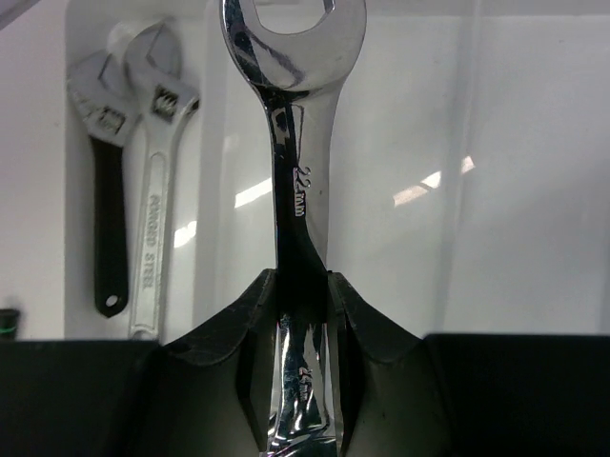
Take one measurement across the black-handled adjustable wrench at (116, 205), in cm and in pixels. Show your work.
Actual size ~ 18.5 cm
Endpoints: (96, 53), (128, 297)
Apparent size = sqrt((128 - 96)**2 + (297 - 53)**2) = 246 px
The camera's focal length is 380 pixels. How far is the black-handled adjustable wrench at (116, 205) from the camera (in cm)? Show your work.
Depth = focal length * actual size / apparent size = 380 * 18.5 / 246 = 28.6 cm
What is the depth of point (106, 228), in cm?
28.2
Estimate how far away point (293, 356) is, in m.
0.139
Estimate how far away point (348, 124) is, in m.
0.254
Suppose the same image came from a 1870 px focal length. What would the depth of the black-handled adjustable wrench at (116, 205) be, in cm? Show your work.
Depth = focal length * actual size / apparent size = 1870 * 18.5 / 246 = 140.6 cm
